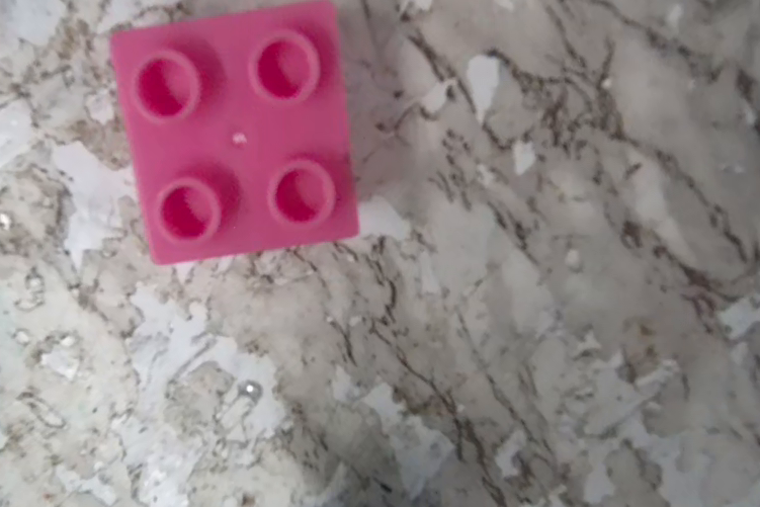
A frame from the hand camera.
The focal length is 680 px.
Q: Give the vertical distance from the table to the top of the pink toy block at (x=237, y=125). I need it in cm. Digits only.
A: 2.5
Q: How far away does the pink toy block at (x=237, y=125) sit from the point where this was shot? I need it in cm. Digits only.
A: 9.6
